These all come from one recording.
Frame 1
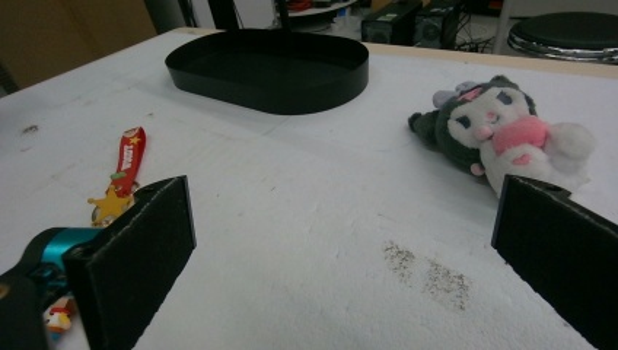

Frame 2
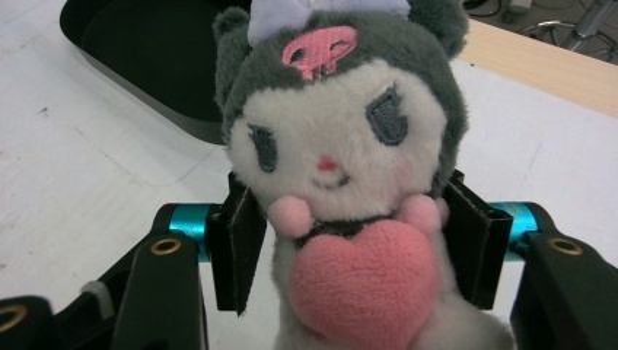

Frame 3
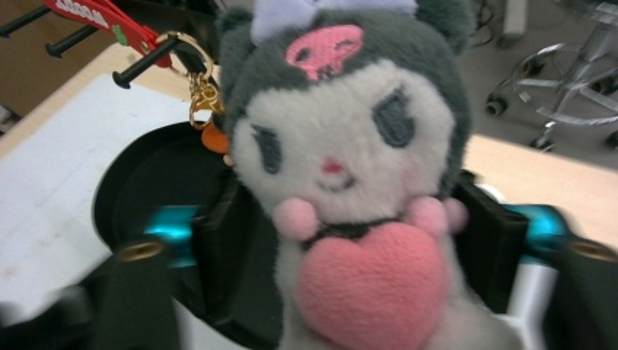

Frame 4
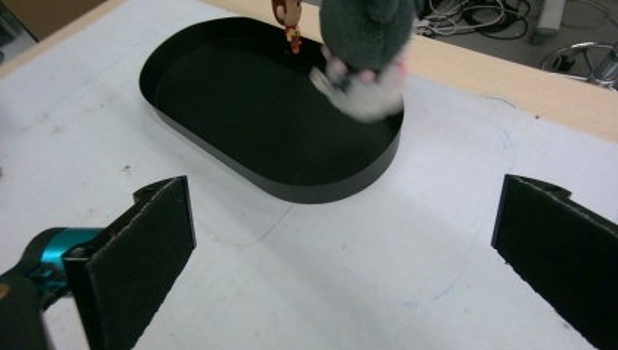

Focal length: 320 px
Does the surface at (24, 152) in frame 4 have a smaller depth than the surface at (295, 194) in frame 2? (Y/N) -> N.
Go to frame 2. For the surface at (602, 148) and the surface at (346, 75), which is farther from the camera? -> surface at (602, 148)
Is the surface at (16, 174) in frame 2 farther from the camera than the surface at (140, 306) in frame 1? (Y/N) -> Y.
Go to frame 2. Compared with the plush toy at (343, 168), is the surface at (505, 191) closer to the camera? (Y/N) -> N.
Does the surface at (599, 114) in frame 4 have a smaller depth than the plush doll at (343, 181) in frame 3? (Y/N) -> N.
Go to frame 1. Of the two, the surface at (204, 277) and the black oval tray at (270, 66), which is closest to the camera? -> surface at (204, 277)
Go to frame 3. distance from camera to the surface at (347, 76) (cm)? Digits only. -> 6.4
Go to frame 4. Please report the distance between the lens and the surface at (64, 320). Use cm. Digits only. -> 23.5
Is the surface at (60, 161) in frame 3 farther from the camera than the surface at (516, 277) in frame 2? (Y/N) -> Y.
